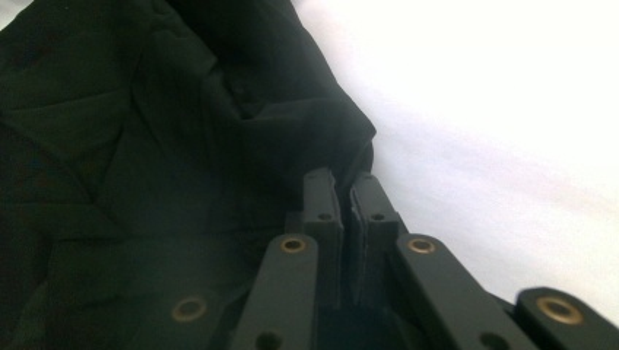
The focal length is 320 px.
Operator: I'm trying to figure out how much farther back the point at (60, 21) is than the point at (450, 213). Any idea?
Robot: about 6.1 cm
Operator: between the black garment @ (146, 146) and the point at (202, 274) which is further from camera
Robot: the black garment @ (146, 146)
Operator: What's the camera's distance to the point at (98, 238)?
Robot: about 13.4 cm
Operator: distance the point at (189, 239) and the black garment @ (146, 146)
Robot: about 6.2 cm
